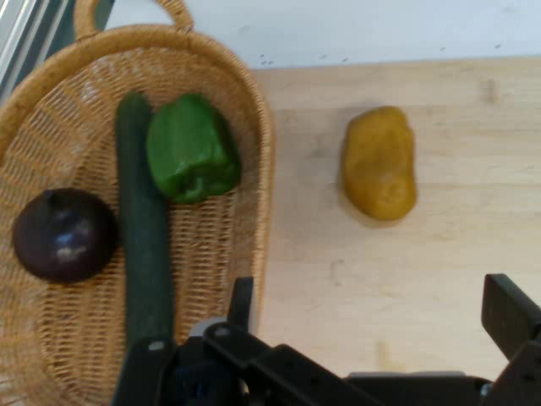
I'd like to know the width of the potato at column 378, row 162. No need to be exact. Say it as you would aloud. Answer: six centimetres
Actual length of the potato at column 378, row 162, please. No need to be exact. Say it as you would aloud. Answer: nine centimetres
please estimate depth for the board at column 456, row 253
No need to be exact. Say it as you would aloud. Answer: forty centimetres
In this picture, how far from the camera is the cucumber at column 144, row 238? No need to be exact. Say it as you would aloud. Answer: forty-one centimetres
